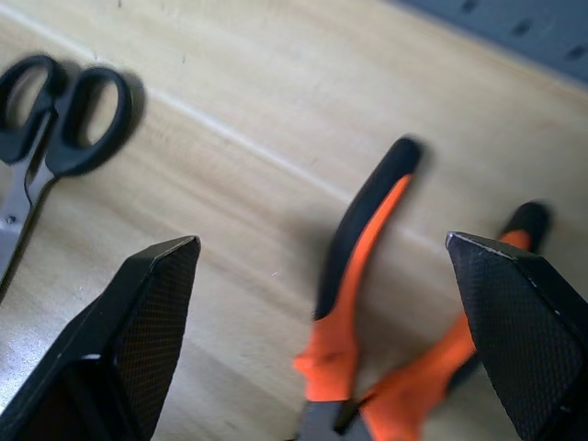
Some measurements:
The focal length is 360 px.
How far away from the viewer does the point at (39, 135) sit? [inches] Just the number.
6.3
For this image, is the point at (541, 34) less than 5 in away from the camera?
no
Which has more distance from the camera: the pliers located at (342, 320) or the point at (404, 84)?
point at (404, 84)
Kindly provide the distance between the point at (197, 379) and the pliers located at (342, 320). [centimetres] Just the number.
6.1
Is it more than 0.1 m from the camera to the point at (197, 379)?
yes
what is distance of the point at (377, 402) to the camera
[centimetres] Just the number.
11.9
